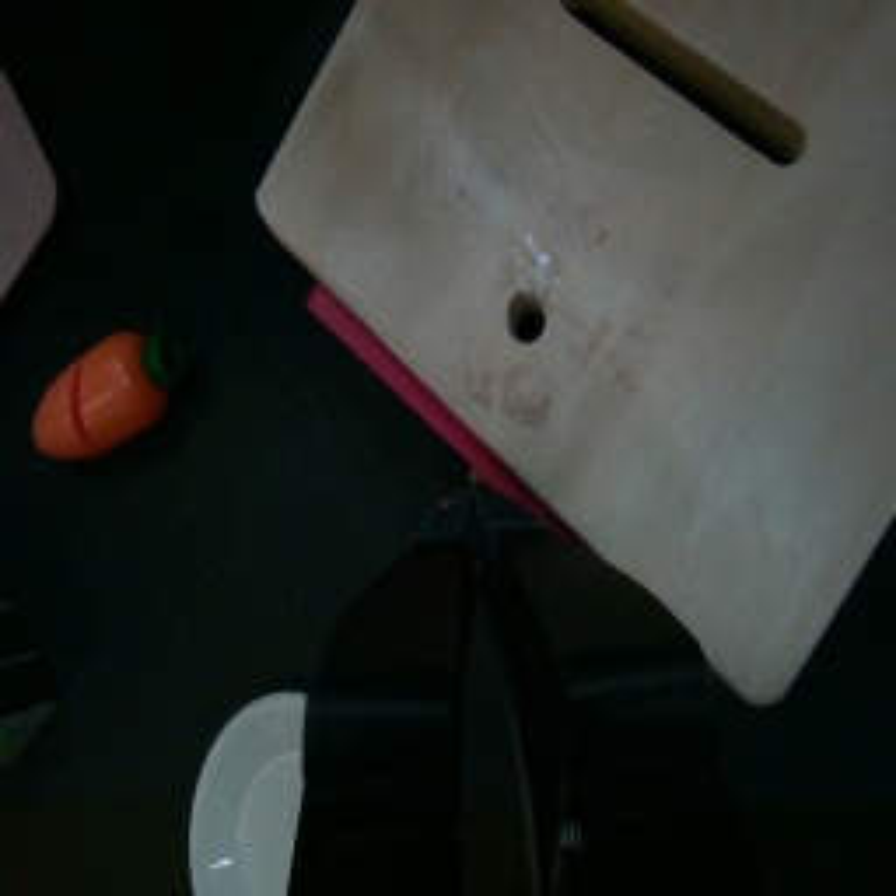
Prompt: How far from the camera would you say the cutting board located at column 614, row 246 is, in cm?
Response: 12.1

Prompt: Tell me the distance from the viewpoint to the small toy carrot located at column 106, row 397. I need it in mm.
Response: 248

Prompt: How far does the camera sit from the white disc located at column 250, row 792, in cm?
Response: 24.3

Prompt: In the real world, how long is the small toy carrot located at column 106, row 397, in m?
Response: 0.077

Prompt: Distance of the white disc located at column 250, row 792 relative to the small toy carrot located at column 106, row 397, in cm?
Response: 14.9

